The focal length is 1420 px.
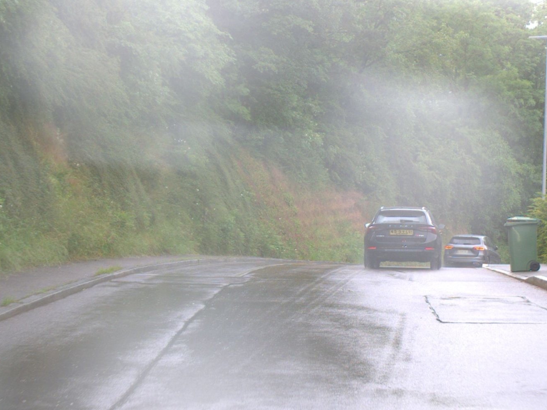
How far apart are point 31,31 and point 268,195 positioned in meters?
30.0

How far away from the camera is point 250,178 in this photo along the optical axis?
54.3 metres

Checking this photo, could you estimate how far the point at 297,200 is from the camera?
6049 centimetres

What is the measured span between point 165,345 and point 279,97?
43.8 meters

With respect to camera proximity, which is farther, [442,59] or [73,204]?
[442,59]

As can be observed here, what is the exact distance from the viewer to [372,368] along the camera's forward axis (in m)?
11.8

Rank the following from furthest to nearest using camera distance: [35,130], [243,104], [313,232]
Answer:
[313,232] → [243,104] → [35,130]

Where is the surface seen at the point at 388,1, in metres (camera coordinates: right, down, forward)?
(5.94, -10.45, 73.35)

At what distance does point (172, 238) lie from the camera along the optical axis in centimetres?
3836

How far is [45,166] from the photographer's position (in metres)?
27.0

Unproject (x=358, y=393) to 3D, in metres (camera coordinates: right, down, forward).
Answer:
(0.62, 1.36, 10.32)

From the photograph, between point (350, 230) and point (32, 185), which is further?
point (350, 230)

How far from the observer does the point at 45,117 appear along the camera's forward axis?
2931 centimetres

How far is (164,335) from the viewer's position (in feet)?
46.4

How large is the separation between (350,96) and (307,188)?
9064 millimetres

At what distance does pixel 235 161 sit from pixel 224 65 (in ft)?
16.9

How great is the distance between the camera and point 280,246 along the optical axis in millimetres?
53131

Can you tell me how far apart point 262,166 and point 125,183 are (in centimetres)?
2202

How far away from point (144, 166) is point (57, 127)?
19.1ft

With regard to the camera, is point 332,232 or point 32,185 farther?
point 332,232

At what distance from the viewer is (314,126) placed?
63.2 metres

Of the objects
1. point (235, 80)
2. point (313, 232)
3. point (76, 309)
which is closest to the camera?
point (76, 309)

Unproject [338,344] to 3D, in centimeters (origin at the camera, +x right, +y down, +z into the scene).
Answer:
(64, 135, 1383)
